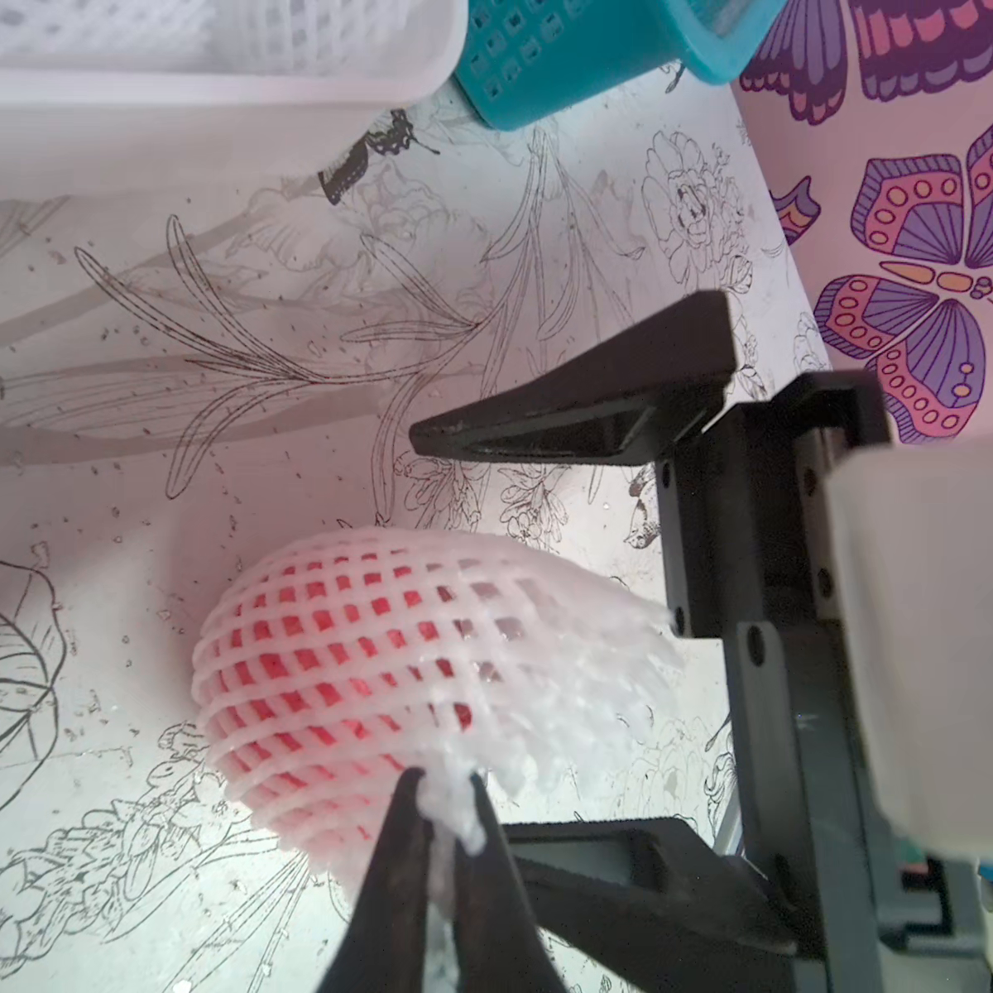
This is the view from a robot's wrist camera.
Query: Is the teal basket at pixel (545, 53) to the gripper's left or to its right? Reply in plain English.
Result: To line up with the teal basket at pixel (545, 53), the gripper must shift right.
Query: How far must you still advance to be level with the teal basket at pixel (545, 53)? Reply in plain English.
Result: The forward offset of the teal basket at pixel (545, 53) from the gripper's fingertips along the tool axis is 202 mm.
